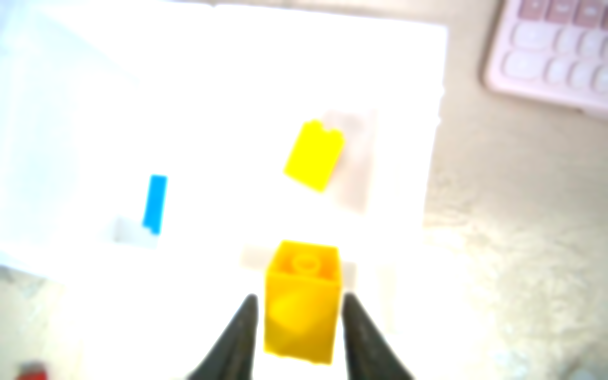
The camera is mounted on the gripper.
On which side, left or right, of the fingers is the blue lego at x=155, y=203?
left
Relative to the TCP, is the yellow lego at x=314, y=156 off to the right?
yep
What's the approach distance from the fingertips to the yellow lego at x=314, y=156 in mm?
83 mm
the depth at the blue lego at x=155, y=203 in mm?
167 mm
